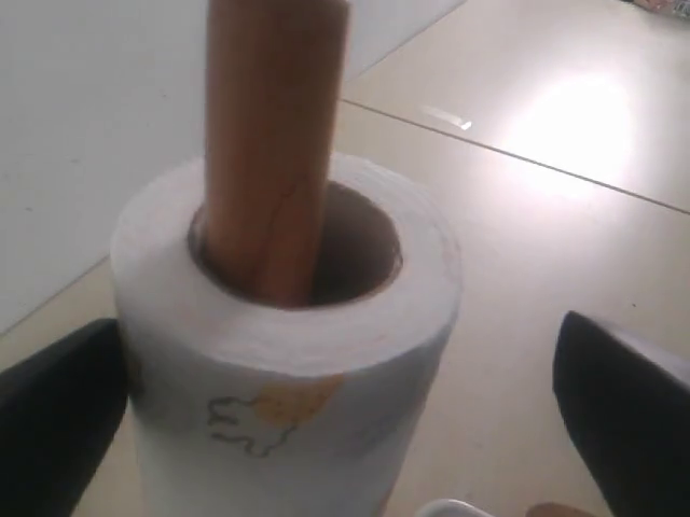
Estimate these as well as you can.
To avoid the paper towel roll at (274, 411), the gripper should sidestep right.
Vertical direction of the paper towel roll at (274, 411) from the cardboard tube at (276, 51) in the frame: down
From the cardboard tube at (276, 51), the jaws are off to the right as seen in the photo.
